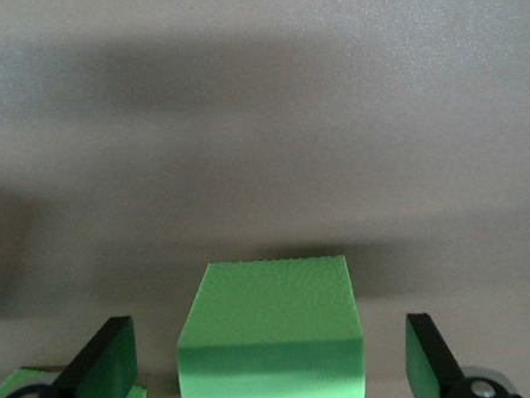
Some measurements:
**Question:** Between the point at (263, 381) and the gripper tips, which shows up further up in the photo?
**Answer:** the gripper tips

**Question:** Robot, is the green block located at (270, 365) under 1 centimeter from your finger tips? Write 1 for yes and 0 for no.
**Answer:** 0

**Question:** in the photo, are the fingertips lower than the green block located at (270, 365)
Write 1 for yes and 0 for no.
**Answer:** 0

